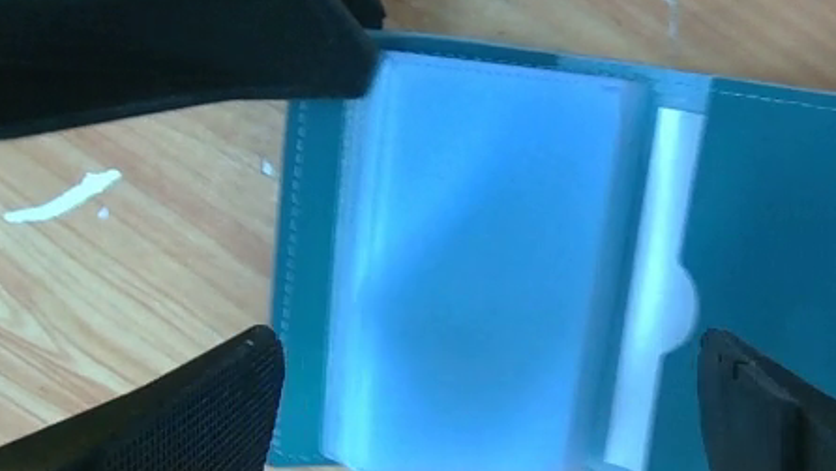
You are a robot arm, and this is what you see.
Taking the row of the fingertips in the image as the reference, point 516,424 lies below it.
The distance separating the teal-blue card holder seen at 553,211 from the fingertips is 4.1 cm.
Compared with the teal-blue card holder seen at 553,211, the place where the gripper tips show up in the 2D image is lower.
